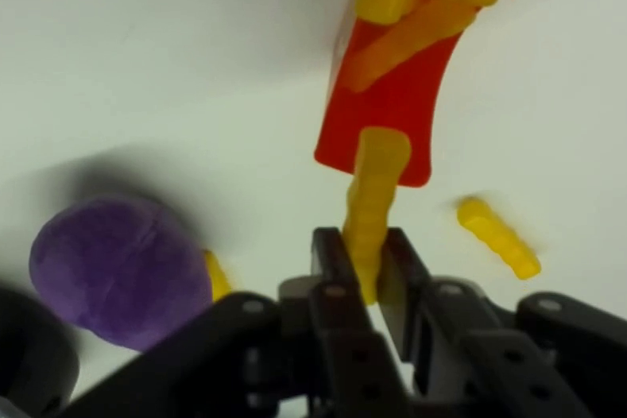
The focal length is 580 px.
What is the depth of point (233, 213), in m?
0.292
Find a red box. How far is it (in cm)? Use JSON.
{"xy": [401, 99], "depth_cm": 18.8}
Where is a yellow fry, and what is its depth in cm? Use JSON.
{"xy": [377, 174], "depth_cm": 15.1}
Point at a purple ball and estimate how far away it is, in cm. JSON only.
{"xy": [121, 268], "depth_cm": 25.1}
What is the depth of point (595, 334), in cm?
11.0
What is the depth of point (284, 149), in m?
0.263
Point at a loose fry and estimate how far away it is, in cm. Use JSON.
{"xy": [497, 238], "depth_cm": 27.3}
